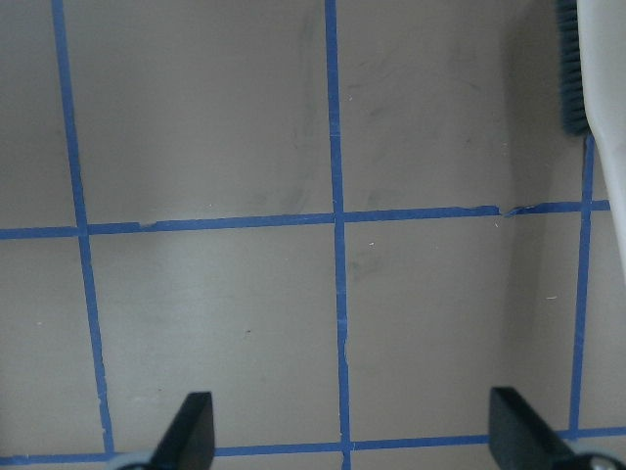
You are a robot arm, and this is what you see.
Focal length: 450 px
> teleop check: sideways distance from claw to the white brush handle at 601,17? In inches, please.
My estimate is 8.5 in right.
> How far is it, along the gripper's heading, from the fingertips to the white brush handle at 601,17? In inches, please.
Roughly 8.5 in ahead of the tips.
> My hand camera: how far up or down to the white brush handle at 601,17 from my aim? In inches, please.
About 8.4 in up.
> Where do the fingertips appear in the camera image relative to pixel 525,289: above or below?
In the camera image, the fingertips are below pixel 525,289.
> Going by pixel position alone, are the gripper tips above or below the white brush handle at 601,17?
The gripper tips appear below the white brush handle at 601,17 in the camera image.
